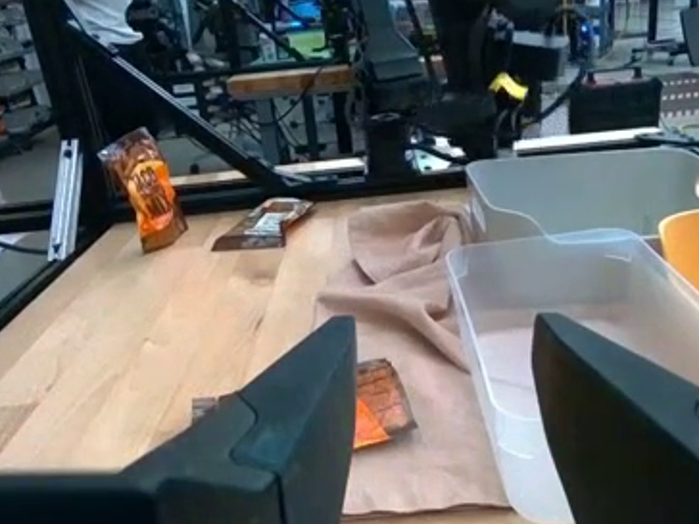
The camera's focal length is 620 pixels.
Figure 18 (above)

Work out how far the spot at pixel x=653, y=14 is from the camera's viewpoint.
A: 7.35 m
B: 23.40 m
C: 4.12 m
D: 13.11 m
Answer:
C: 4.12 m
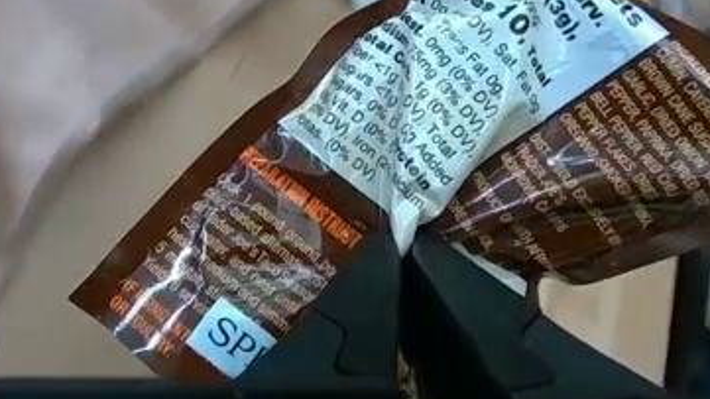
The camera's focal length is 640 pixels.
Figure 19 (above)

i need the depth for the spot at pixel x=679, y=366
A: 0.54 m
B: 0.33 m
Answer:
B: 0.33 m
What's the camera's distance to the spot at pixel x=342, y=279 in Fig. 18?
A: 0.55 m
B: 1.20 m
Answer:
A: 0.55 m
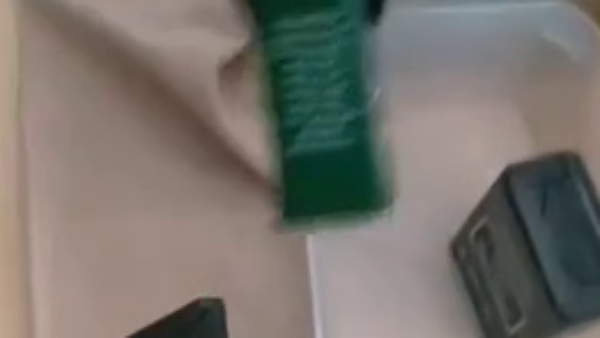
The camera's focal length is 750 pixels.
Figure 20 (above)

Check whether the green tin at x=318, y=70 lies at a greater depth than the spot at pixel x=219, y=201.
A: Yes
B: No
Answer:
B: No
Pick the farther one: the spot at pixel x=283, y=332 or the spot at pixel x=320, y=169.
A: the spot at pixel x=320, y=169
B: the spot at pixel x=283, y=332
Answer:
B: the spot at pixel x=283, y=332
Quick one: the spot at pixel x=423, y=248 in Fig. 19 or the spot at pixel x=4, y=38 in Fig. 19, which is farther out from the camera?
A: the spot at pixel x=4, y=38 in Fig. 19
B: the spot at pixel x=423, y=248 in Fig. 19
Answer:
A: the spot at pixel x=4, y=38 in Fig. 19
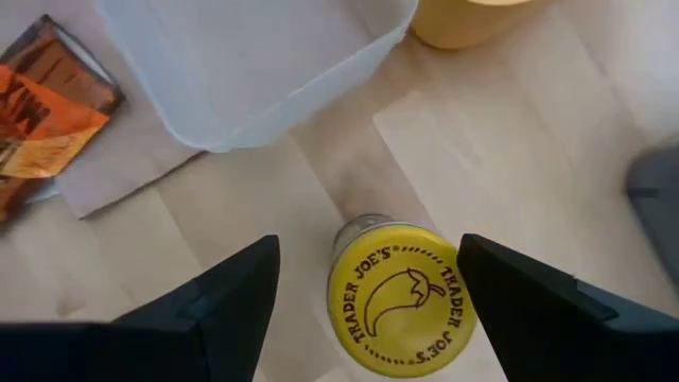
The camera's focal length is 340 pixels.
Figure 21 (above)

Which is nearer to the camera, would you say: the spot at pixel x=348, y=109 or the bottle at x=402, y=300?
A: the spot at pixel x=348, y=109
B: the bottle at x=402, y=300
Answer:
B: the bottle at x=402, y=300
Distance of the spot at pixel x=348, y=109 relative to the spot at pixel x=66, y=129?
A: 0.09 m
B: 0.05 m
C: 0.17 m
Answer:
C: 0.17 m
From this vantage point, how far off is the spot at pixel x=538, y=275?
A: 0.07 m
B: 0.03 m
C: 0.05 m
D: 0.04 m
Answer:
A: 0.07 m
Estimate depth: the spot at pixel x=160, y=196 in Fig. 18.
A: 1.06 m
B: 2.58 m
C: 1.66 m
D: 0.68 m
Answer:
D: 0.68 m
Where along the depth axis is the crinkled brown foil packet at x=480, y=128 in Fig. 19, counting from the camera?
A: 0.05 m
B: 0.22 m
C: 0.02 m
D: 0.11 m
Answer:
D: 0.11 m
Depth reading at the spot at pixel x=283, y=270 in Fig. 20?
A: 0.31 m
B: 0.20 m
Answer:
A: 0.31 m
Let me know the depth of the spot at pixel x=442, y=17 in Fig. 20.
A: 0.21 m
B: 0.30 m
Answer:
B: 0.30 m
